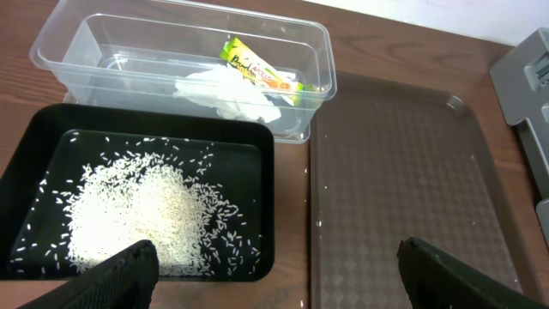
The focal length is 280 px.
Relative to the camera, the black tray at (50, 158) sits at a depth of 32.1 centimeters.
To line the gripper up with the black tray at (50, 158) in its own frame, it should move 26.4 centimeters to the left and 7.3 centimeters down.
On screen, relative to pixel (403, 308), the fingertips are higher.
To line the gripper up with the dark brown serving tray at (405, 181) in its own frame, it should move 18.6 centimeters to the right and 13.9 centimeters down.
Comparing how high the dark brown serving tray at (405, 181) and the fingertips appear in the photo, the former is higher.
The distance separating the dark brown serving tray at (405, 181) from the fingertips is 35.9 centimeters.
